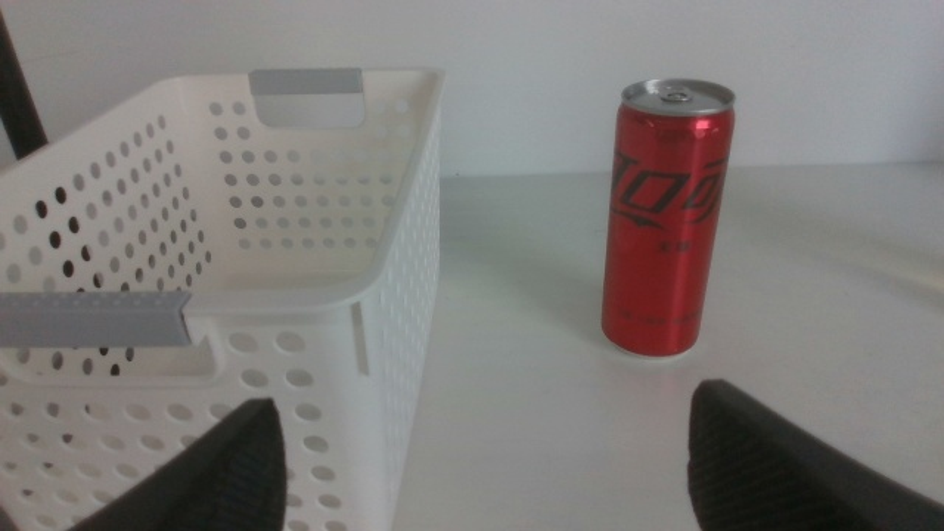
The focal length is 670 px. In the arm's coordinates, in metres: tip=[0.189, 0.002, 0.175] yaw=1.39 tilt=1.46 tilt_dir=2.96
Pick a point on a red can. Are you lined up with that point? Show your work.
Red can: at (676, 111)
Going straight down, the gripper lands: below the picture
Offset right in the picture ≈ 0.087 m
Offset up in the picture ≈ 0.201 m
Picture right, in the arm's axes = (cos(yaw), sin(yaw)) = (cos(1.39), sin(1.39)) = (0.180, 0.984)
Picture up, in the arm's axes = (-sin(yaw), cos(yaw)) = (-0.984, 0.180)
Move = offset right × picture right + offset up × picture up = 0.087 × (0.180, 0.984) + 0.201 × (-0.984, 0.180) = (-0.182, 0.122) m
Goal = tip + move = (0.189, 0.002) + (-0.182, 0.122) = (0.007, 0.124) m
Length of the move = √((-0.182)² + 0.122²) = 0.219 m
Lined up (within 0.02 m)? 0.219 ≥ 0.02, so no
